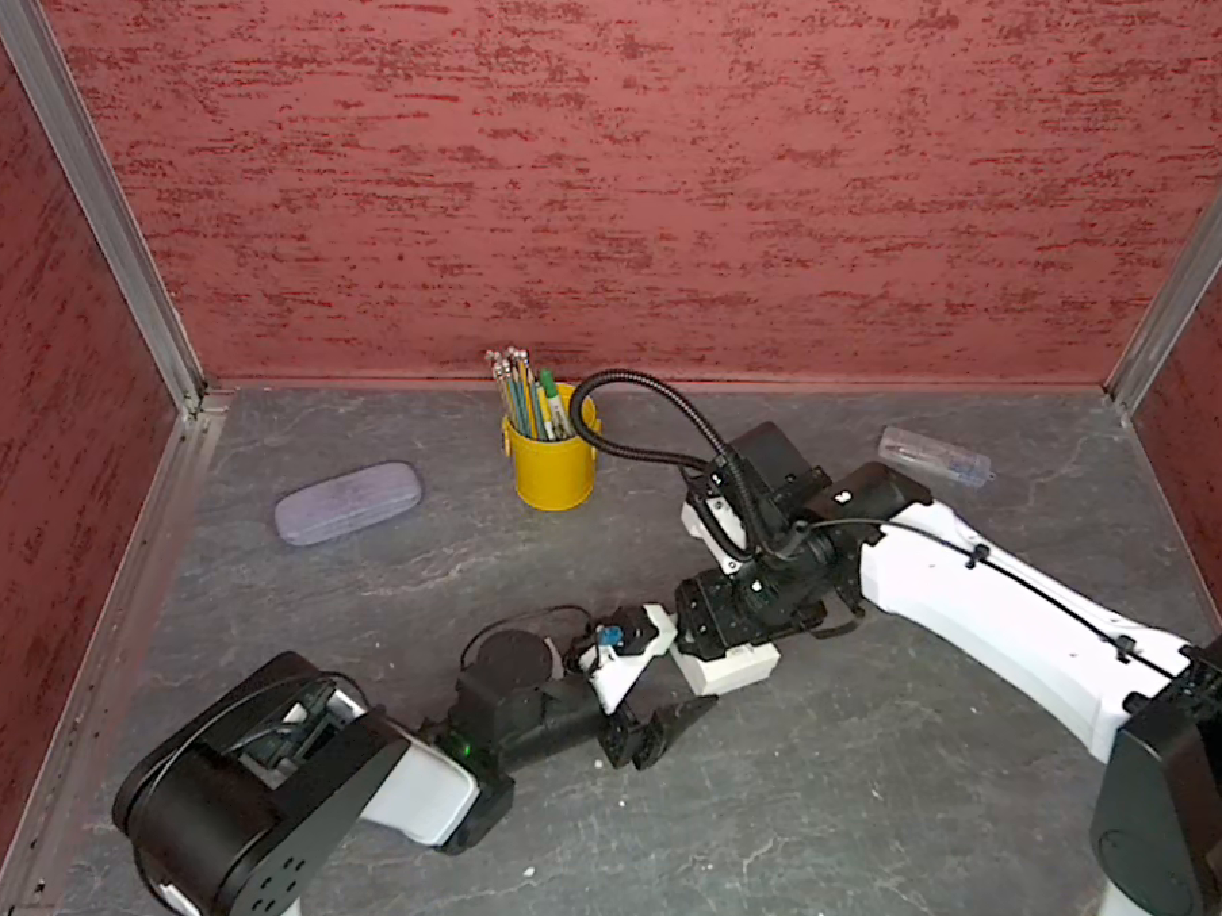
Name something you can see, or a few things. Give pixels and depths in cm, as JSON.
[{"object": "purple glasses case", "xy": [322, 508], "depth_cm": 107.4}]
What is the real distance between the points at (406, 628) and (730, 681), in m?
0.37
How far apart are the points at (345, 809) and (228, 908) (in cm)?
7.1
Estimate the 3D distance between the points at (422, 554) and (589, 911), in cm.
42.0
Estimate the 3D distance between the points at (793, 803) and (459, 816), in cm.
35.2
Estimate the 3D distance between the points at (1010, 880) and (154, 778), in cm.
72.1
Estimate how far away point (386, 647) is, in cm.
100.1
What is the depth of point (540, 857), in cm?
87.0
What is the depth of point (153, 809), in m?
0.49
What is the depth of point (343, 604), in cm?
103.3
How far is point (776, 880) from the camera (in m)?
0.86
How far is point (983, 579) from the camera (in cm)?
56.0
